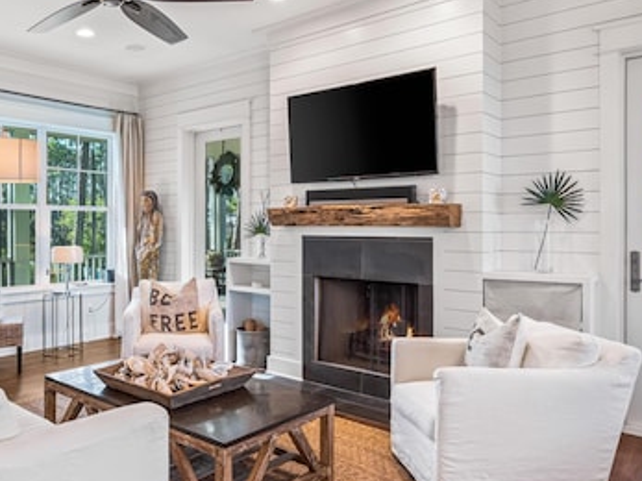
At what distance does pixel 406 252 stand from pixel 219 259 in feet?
7.79

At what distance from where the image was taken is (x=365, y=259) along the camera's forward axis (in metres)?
4.27

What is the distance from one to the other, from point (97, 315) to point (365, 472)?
13.0ft

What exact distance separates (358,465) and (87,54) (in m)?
4.25

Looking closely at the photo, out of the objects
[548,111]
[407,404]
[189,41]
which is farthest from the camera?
[189,41]

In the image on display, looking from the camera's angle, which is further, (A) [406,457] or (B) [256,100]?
(B) [256,100]

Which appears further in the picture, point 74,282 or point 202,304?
point 74,282

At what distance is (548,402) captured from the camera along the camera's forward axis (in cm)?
260

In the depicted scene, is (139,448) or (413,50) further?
(413,50)

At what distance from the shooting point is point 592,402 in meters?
2.63

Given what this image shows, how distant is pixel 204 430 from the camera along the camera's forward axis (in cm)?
229

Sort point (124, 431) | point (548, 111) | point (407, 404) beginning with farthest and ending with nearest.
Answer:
point (548, 111) → point (407, 404) → point (124, 431)

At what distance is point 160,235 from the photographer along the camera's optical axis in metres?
5.98

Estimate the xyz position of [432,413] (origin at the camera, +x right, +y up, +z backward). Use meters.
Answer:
(0.47, -0.76, -2.73)

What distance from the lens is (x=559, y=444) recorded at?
2.62 meters

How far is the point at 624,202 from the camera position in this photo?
375cm

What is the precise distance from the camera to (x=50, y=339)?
5537mm

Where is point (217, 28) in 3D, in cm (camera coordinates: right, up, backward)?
(-85, 174, -471)

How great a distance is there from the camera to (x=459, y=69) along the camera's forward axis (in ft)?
12.8

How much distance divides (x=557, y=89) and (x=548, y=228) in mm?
854

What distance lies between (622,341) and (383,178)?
1.70 meters

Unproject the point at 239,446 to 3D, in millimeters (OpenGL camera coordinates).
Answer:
(-314, -778, -2228)

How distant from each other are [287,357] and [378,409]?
0.92 m
